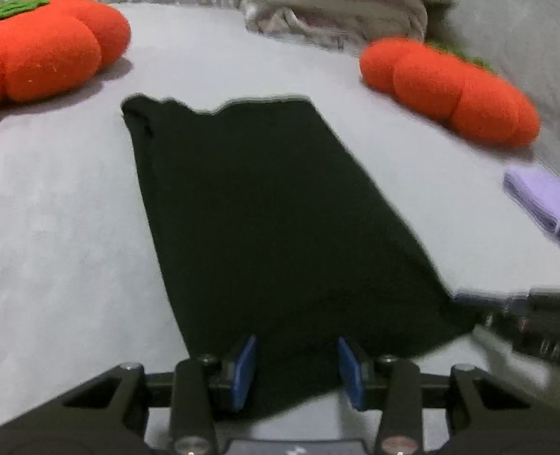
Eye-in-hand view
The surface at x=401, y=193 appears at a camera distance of 33.6 centimetres.
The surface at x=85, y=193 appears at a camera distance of 22.9 centimetres.
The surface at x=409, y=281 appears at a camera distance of 22.9 centimetres.
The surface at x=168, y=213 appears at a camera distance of 22.3 centimetres.
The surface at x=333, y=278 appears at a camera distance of 21.5 centimetres.
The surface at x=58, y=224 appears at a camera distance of 20.1 centimetres.
